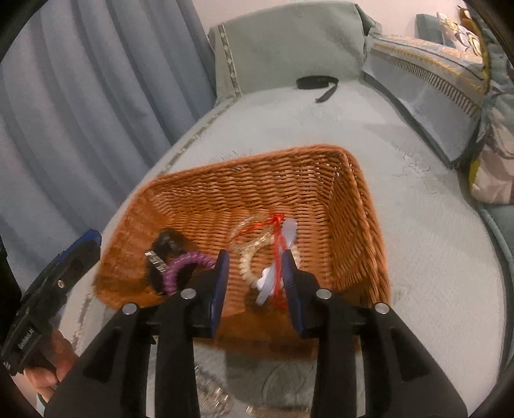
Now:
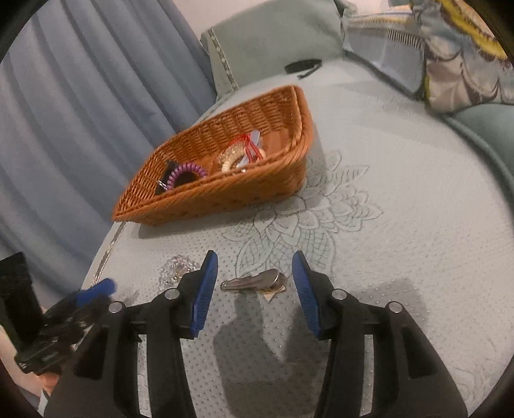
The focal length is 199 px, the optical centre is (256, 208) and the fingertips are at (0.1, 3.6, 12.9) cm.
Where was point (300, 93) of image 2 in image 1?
[358, 171]
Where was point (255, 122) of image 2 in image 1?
[281, 186]
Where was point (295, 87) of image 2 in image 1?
[347, 155]
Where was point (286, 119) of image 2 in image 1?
[323, 190]
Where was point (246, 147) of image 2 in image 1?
[274, 238]
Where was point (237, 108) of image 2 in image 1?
[259, 161]
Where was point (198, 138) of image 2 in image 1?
[200, 187]
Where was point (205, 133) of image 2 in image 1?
[210, 183]
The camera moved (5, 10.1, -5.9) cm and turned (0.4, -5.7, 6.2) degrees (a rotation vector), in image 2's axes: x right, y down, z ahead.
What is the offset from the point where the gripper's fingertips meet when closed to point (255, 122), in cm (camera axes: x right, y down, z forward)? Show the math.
In image 1: (281, 186)
Lens distortion: too large to triangulate
Estimated depth ~ 27.9 cm
Right of the camera ~ -0.2 cm
Down from the camera ~ -12.9 cm
From the fingertips = (right, down, depth) - fingertips = (-0.2, -12.9, 27.9) - (0.1, 3.6, 12.9) = (-0.3, -16.5, 15.0) cm
Would closing now pinch that exact spot? no
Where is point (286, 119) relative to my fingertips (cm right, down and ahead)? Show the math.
In image 1: (323, 190)
Lens distortion: too large to triangulate
Estimated depth ~ 26.1 cm
Right of the camera ~ 4.3 cm
Down from the camera ~ -12.8 cm
From the fingertips = (right, down, depth) - fingertips = (4.3, -12.8, 26.1) - (0.1, 3.6, 12.9) = (4.2, -16.4, 13.2) cm
Would closing now pinch that exact spot? no
